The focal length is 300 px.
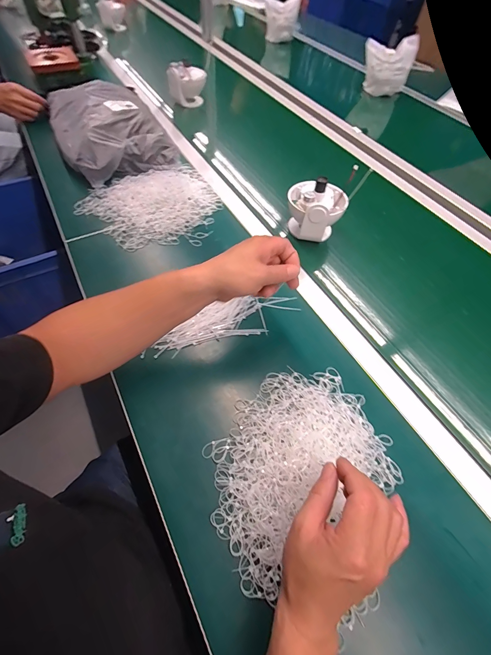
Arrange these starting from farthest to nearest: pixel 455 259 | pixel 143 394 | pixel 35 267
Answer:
pixel 35 267, pixel 455 259, pixel 143 394

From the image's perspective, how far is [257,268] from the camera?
13.90 inches

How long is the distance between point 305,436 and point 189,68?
3.631ft

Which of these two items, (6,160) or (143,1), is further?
(143,1)

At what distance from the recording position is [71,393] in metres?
1.01

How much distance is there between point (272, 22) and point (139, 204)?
142.2cm

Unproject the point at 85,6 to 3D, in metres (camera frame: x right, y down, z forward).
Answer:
(-0.863, -1.733, 1.602)

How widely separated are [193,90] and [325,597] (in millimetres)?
1225

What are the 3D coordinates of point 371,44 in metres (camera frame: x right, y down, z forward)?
(0.432, -0.971, 1.021)

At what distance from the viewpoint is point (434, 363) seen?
0.49m

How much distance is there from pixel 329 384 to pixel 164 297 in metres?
0.27

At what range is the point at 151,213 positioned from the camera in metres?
0.64

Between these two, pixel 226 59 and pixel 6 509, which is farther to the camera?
pixel 226 59

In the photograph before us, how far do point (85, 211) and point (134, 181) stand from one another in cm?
13.3

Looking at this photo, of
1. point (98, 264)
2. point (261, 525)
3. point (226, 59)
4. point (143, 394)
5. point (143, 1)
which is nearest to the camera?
point (261, 525)

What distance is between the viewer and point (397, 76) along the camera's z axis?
103.5cm

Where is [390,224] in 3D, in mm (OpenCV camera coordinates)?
(319, -228, 654)

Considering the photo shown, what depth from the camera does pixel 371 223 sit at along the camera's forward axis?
25.32 inches

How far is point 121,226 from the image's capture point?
0.62 metres

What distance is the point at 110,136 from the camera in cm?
69.4

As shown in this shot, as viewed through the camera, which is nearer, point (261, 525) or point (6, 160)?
point (261, 525)

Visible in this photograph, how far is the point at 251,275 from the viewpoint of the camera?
351 mm

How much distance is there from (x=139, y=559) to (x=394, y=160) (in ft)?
3.48
